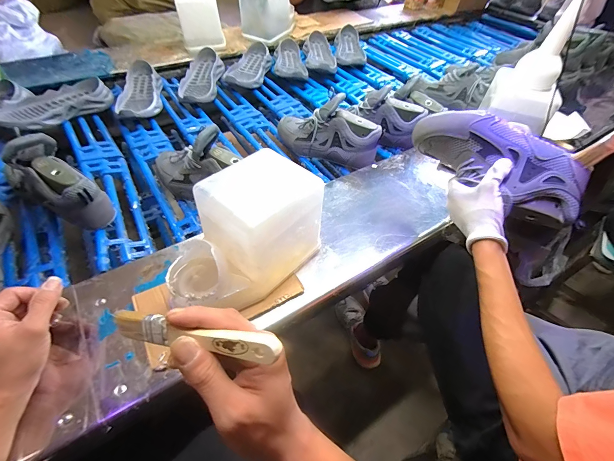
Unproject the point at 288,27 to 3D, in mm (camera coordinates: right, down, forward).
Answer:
(-73, -802, 1217)

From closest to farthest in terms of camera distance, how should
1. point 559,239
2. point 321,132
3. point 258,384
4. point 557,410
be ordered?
point 258,384
point 557,410
point 321,132
point 559,239

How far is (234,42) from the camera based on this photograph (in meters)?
1.150

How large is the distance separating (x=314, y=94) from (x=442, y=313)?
0.782 metres

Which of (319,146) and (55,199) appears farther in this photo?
(319,146)

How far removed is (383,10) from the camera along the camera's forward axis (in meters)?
1.491

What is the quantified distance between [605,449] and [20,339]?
615 mm

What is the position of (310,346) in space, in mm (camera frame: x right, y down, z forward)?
(12, 447, 1184)

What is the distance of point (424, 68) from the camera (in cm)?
122.4

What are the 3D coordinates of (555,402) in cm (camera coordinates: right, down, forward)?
(27.5, 19.0, 33.9)

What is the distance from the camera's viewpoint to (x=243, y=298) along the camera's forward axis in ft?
1.507

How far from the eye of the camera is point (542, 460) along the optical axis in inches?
13.32

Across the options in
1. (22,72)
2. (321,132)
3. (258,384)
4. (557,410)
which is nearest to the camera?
(258,384)

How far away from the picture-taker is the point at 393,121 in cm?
78.1

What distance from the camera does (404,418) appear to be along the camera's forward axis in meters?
1.011

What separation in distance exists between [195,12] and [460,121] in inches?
39.60

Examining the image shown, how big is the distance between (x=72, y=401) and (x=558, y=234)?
4.889 ft

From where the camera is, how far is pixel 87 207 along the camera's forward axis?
552 millimetres

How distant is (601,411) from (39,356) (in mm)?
610

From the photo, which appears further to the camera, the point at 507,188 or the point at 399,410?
the point at 399,410

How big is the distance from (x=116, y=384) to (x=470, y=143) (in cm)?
62.0

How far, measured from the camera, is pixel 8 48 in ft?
6.109
